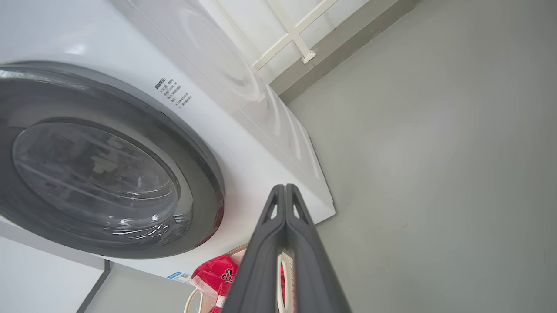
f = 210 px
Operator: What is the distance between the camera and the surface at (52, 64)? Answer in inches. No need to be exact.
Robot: ~11 in
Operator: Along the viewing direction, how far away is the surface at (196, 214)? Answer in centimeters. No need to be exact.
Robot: ~46 cm
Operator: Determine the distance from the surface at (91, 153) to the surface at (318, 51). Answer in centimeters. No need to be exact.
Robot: ~114 cm
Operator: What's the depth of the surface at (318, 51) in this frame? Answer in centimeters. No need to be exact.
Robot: ~116 cm
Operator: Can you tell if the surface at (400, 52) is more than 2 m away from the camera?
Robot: Nope
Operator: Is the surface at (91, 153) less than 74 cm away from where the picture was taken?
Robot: Yep
